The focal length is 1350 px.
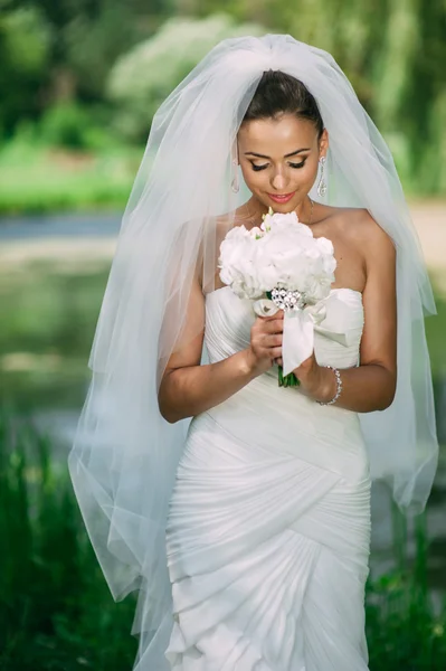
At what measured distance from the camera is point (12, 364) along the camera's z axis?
1141 cm

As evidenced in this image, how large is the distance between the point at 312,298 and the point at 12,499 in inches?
81.5

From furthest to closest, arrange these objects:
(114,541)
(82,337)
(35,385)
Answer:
1. (82,337)
2. (35,385)
3. (114,541)

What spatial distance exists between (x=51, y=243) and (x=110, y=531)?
15.2 meters

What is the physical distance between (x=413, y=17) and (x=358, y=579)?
9526 millimetres

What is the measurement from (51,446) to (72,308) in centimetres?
621

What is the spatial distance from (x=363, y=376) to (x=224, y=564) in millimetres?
523

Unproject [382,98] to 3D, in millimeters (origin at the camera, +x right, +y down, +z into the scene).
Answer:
(1478, -2186, 12469)

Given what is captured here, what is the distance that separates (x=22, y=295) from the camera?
15242 millimetres

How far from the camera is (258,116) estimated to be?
3008mm

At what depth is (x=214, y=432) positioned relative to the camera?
309 cm

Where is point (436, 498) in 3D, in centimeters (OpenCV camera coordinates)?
(105, 80, 660)

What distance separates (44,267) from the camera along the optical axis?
16734 millimetres

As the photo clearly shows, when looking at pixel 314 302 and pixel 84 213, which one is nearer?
pixel 314 302

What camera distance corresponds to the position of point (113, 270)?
328cm

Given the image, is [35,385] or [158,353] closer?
[158,353]

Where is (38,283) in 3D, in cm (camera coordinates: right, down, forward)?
(-217, -61, 1585)

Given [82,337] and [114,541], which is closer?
[114,541]

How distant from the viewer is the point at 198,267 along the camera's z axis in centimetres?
312

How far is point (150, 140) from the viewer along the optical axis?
331 cm

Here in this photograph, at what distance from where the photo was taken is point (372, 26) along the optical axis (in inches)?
474

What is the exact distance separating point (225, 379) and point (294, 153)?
1.72ft

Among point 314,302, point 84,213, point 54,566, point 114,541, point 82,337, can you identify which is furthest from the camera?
point 84,213
